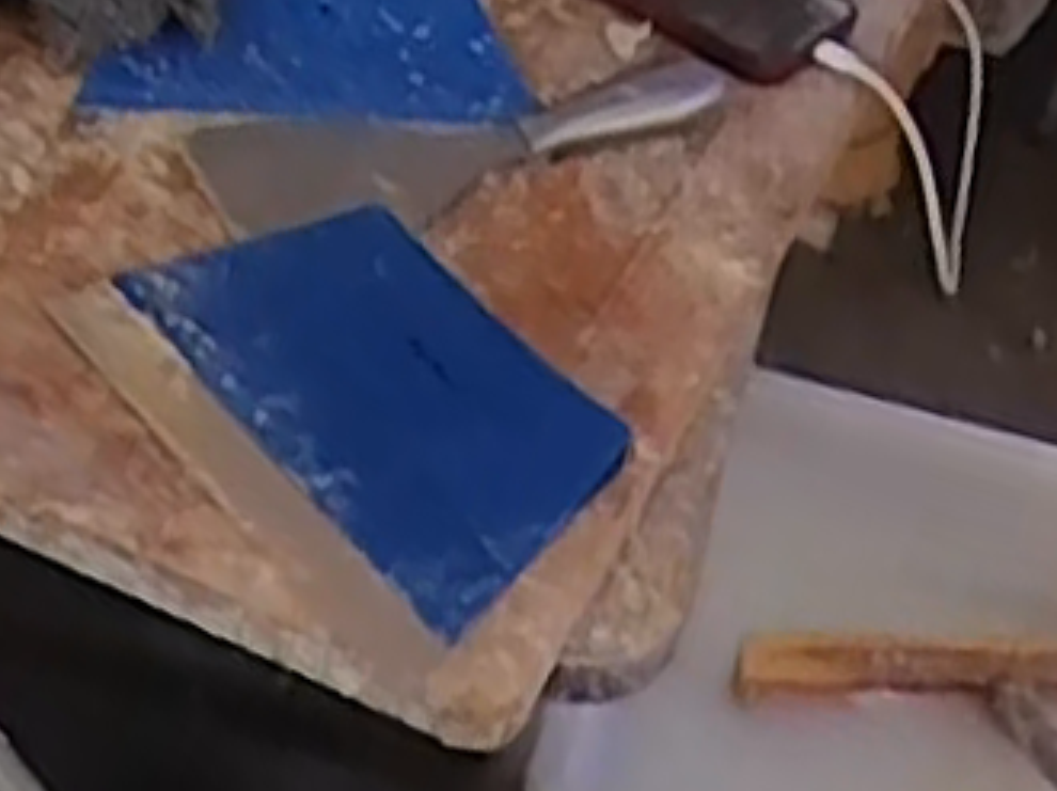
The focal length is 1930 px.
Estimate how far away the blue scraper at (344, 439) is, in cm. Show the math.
Edges: (116, 275), (470, 631)
True size ≈ 16.7 cm
Apparent size = √((470 - 116)² + (631 - 275)²) = 502 px
Depth = focal length · true size / apparent size = 1930 · 16.7 / 502 = 64.2 cm
